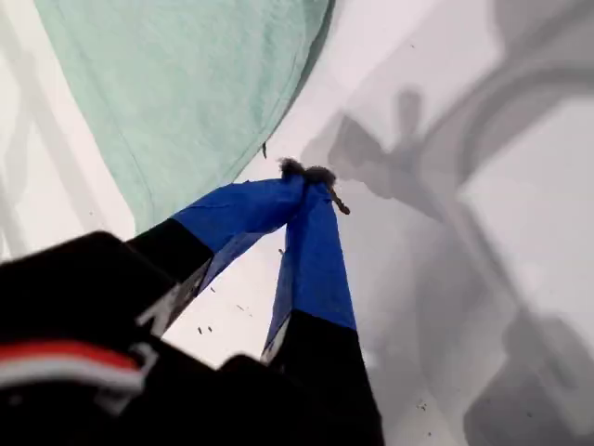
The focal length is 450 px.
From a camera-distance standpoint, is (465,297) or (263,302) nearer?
(465,297)

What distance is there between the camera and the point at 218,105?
237 millimetres

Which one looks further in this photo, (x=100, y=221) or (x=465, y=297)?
(x=100, y=221)

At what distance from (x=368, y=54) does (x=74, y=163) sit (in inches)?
10.01

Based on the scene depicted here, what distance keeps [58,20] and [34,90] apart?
78mm

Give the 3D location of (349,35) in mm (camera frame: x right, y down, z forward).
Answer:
(24, -80, 195)

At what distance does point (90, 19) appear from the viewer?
28.8 centimetres

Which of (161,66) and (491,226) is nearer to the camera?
(491,226)

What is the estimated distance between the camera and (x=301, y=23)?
19.7cm

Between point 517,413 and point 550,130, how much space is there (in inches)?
4.29

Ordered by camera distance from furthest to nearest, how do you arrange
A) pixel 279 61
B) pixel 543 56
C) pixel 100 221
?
pixel 100 221
pixel 279 61
pixel 543 56

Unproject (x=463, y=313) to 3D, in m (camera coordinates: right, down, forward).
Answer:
(0.069, 0.037, 0.187)

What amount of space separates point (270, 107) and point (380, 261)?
90 mm

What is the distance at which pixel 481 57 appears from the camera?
0.16 meters

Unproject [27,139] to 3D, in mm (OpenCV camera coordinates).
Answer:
(-226, -71, 390)

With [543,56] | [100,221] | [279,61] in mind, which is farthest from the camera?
[100,221]

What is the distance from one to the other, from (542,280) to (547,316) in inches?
0.54

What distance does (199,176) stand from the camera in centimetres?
26.1

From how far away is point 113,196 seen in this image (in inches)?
12.76

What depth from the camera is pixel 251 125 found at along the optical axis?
22.9 cm

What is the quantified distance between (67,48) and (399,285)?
27.1cm

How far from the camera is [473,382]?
0.19 metres

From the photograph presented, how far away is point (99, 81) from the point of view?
0.30m
